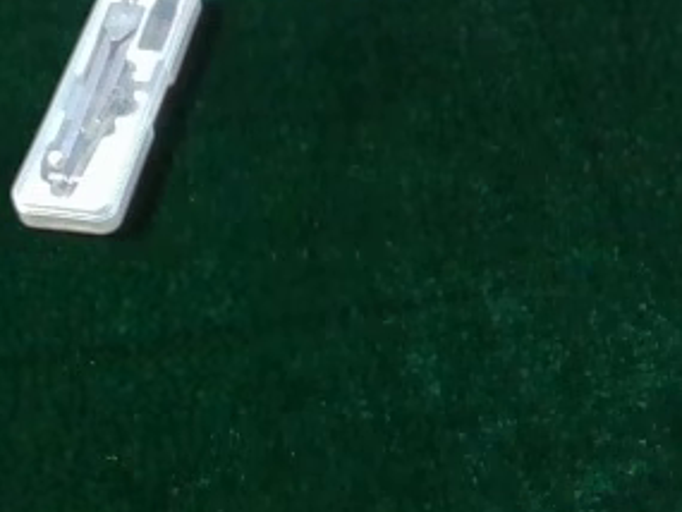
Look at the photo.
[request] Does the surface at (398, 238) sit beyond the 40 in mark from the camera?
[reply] no
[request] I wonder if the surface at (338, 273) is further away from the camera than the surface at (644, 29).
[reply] no
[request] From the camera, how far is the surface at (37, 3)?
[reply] 22.6 in
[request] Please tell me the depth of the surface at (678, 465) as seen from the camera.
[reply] 16.8 in
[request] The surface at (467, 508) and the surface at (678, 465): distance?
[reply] 2.6 in
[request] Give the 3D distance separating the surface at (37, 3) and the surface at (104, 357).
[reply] 7.1 in
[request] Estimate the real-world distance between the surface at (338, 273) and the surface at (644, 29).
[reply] 6.7 in
